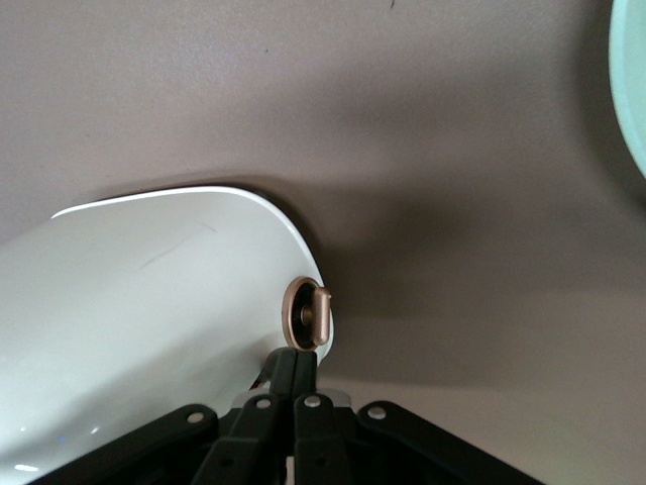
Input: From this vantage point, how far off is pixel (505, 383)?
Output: 23.2 cm.
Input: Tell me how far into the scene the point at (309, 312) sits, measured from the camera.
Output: 20.2 cm.
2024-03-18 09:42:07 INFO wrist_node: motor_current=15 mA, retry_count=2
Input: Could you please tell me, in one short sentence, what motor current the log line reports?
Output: The log line reports a motor current of 15 mA.
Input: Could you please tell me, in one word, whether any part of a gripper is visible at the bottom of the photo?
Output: Yes
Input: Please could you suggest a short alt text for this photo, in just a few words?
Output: Black gripper near a glossy white object
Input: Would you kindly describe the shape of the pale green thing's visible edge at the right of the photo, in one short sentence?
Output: Its visible edge is a smooth curve.
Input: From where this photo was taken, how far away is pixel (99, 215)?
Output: 21.4 cm.
